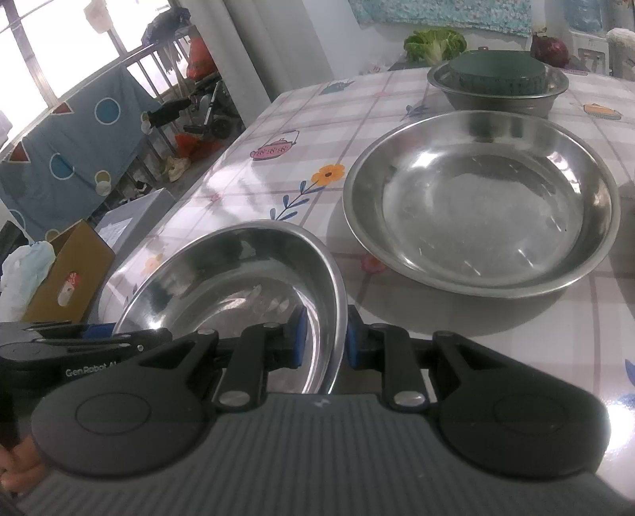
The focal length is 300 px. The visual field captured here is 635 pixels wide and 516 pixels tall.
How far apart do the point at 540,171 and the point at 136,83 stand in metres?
2.652

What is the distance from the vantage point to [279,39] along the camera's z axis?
1.462m

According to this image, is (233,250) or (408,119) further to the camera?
(408,119)

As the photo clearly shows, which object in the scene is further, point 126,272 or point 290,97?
point 290,97

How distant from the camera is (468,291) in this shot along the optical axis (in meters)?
0.120

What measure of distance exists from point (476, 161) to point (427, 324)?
0.490ft

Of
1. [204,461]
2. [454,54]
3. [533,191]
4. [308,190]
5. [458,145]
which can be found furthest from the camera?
[454,54]

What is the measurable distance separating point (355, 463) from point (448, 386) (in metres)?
0.039

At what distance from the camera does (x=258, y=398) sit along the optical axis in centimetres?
5.7

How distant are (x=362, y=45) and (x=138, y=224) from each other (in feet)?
6.487

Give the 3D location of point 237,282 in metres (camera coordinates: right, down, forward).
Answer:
(-0.060, 0.027, 0.206)

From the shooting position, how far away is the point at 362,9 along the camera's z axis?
1625 millimetres

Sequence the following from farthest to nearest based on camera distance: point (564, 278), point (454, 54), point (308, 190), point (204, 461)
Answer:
point (454, 54)
point (308, 190)
point (564, 278)
point (204, 461)

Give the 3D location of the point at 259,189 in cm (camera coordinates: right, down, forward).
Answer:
(-6.9, -6.0, 32.5)

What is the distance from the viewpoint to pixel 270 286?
193 millimetres

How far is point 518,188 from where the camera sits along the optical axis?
0.188 meters

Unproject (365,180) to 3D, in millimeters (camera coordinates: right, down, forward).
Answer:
(33, -47, 216)

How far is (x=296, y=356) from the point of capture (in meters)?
0.090

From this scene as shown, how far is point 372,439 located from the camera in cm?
4.4

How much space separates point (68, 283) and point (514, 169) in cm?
69.0

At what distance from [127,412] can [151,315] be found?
0.580ft

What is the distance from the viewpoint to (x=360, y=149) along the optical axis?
309mm

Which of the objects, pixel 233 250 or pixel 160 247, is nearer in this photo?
pixel 233 250
